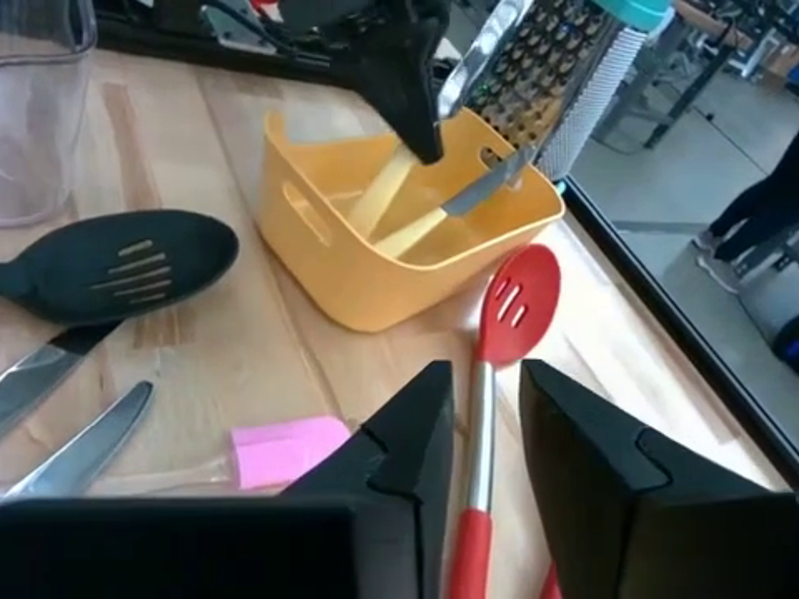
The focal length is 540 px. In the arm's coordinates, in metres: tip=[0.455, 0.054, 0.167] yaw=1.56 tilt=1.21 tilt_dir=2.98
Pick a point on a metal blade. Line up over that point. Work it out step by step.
Metal blade: pixel (7, 400)
Where the gripper would land: below the picture
Gap right in the picture ≈ -0.146 m
Gap up in the picture ≈ 0.067 m
Picture right, in the arm's axes = (cos(yaw), sin(yaw)) = (cos(1.56), sin(1.56)) = (0.011, 1.000)
Picture up, in the arm's axes = (-sin(yaw), cos(yaw)) = (-1.000, 0.011)
Move = gap right × picture right + gap up × picture up = -0.146 × (0.011, 1.000) + 0.067 × (-1.000, 0.011) = (-0.069, -0.145) m
Target = tip + move = (0.455, 0.054) + (-0.069, -0.145) = (0.386, -0.091) m
Distance to move = √((-0.069)² + (-0.145)²) = 0.161 m
Already lined up (within 0.02 m)? 0.161 ≥ 0.02, so no
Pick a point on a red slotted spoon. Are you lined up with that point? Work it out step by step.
Red slotted spoon: pixel (521, 297)
Where the gripper would land: below the picture
Gap right in the picture ≈ 0.111 m
Gap up in the picture ≈ 0.229 m
Picture right, in the arm's axes = (cos(yaw), sin(yaw)) = (cos(1.56), sin(1.56)) = (0.011, 1.000)
Picture up, in the arm's axes = (-sin(yaw), cos(yaw)) = (-1.000, 0.011)
Move = gap right × picture right + gap up × picture up = 0.111 × (0.011, 1.000) + 0.229 × (-1.000, 0.011) = (-0.228, 0.114) m
Target = tip + move = (0.455, 0.054) + (-0.228, 0.114) = (0.227, 0.168) m
Distance to move = √((-0.228)² + 0.114²) = 0.255 m
Lined up (within 0.02 m)? 0.255 ≥ 0.02, so no
